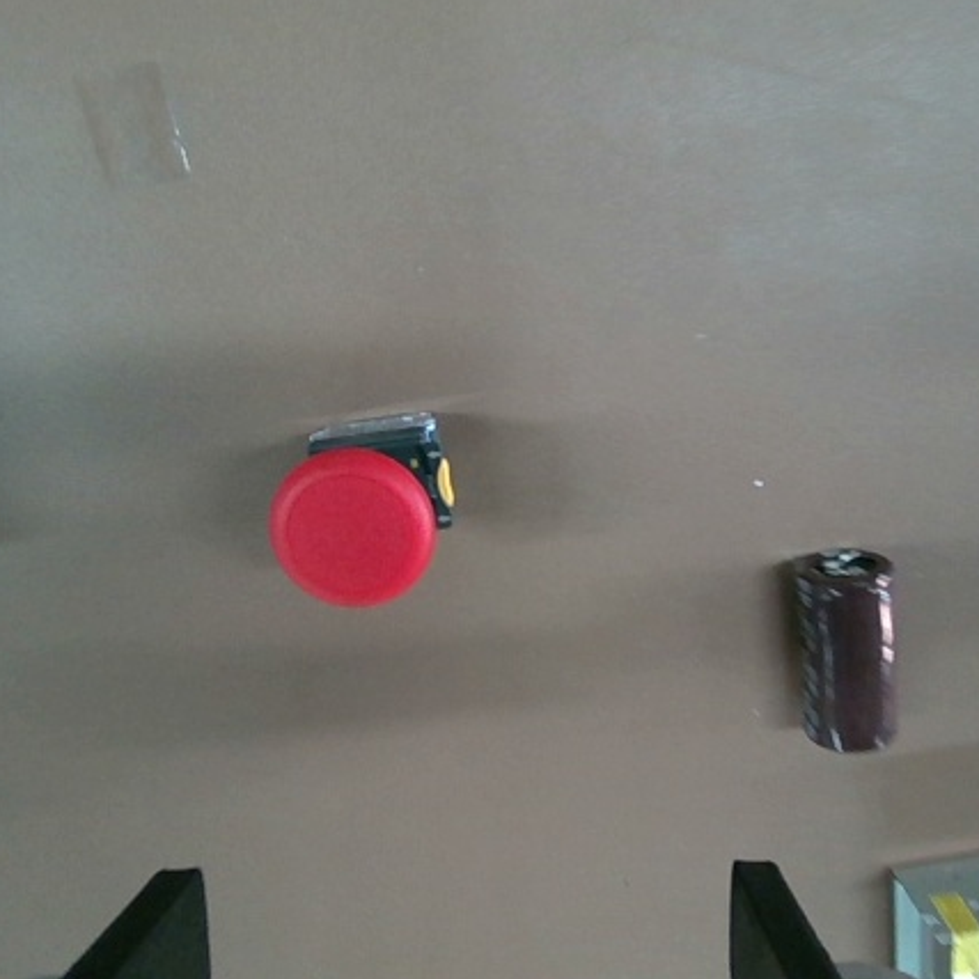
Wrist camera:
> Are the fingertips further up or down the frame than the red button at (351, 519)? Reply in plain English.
The fingertips are further down in the frame.
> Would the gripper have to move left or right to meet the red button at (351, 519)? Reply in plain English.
To reach the red button at (351, 519), the hand has to go left.
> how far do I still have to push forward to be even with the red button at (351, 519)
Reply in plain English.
Along the gripper's pointing direction, the red button at (351, 519) lies ahead of the fingertips by 4.8 centimeters.
